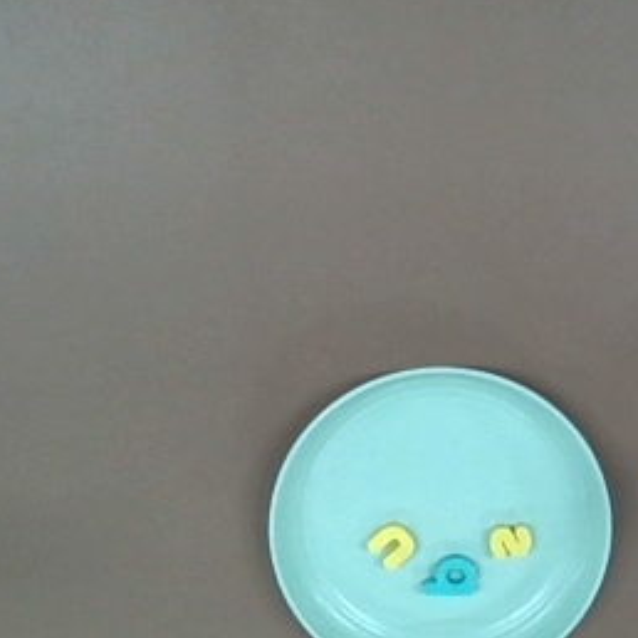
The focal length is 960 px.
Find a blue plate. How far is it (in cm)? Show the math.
Position in the image: (441, 498)
Endpoints: (270, 529), (609, 529)
Size in the image = 609 - 270 = 339 px
Physical size ≈ 19.8 cm
Distance = focal length × physical size / size in the image = 960 × 19.8 / 339 = 56.1 cm
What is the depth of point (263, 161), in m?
0.532
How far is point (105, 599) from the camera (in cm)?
58.6
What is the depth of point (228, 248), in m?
0.541
